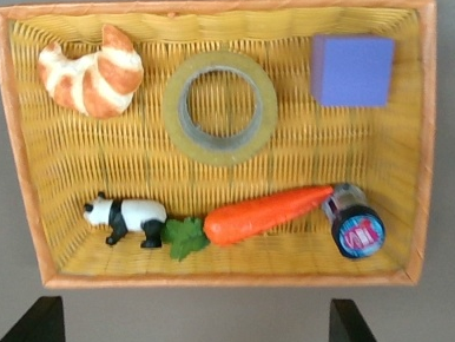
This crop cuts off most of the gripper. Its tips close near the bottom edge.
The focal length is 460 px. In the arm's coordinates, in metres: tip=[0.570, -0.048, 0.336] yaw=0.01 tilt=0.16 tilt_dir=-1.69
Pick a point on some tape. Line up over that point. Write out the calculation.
Tape: pixel (217, 151)
Going straight down, the gripper lands at: (221, 140)
Gap right in the picture ~ -0.003 m
Gap up in the picture ~ -0.006 m
Picture right, in the arm's axes = (cos(yaw), sin(yaw)) = (cos(0.01), sin(0.01)) = (1.000, 0.010)
Picture up, in the arm's axes = (-sin(yaw), cos(yaw)) = (-0.010, 1.000)
Move = gap right * picture right + gap up * picture up = -0.003 * (1.000, 0.010) + (-0.006) * (-0.010, 1.000) = (-0.003, -0.006) m
Goal = tip + move = (0.570, -0.048) + (-0.003, -0.006) = (0.567, -0.054) m
Distance to move = sqrt((-0.003)**2 + (-0.006)**2) = 0.007 m
Lined up before the move (within 0.02 m)? 0.007 < 0.02, so yes
